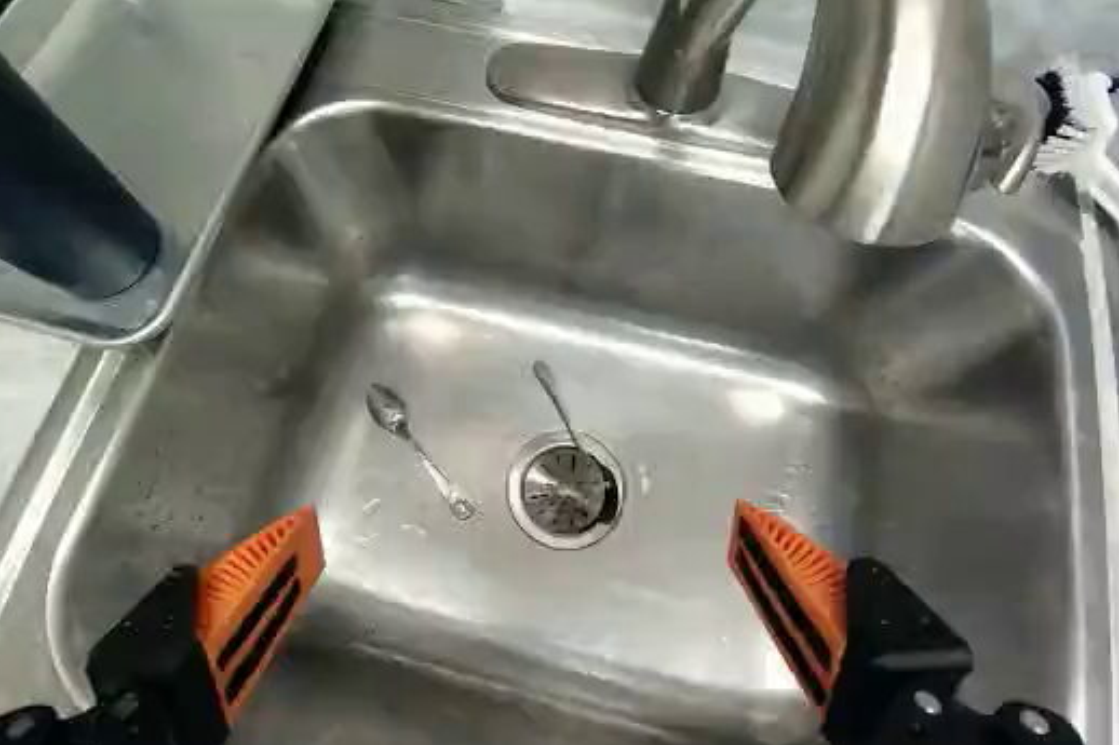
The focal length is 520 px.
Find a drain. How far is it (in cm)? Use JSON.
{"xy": [567, 491], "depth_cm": 49.7}
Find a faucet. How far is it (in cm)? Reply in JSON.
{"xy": [893, 124], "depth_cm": 12.9}
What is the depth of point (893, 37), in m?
0.13
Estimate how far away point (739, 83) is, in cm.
35.8
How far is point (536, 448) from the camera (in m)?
0.51
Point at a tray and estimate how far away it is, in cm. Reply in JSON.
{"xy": [163, 42], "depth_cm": 38.3}
